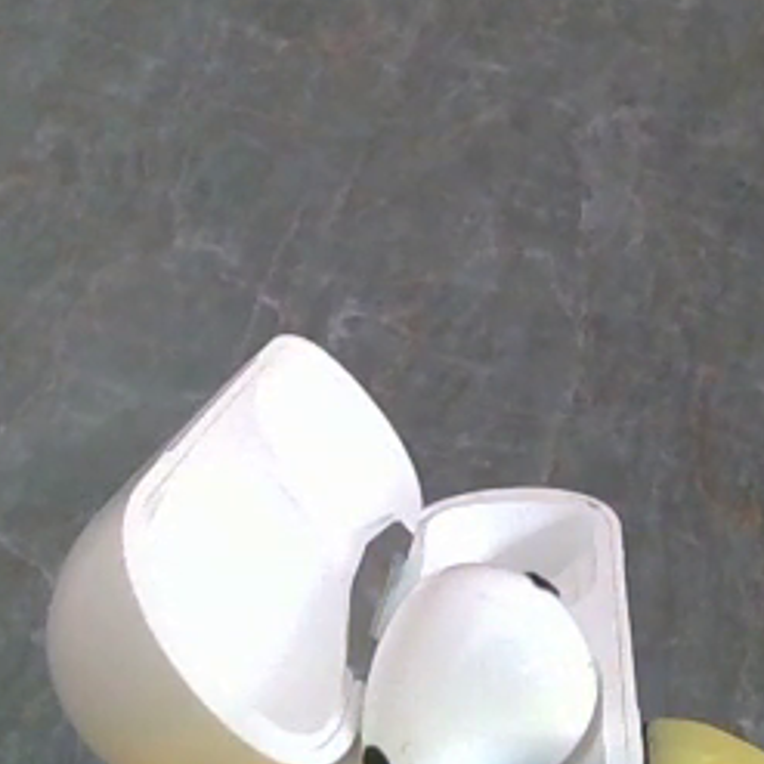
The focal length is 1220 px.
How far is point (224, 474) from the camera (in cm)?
8.7
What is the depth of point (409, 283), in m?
0.479
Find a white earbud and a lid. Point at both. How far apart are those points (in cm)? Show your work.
White earbud: at (480, 706), depth ≈ 7.4 cm
Lid: at (205, 589), depth ≈ 7.5 cm
Offset in the image plane ≈ 1.8 cm
Depth offset = 7.5 − 7.4 = 0.1 cm
Distance = √(offset in the image plane² + depth offset²) = √(1.8² + 0.1²) = 1.8 cm
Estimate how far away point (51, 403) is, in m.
0.415
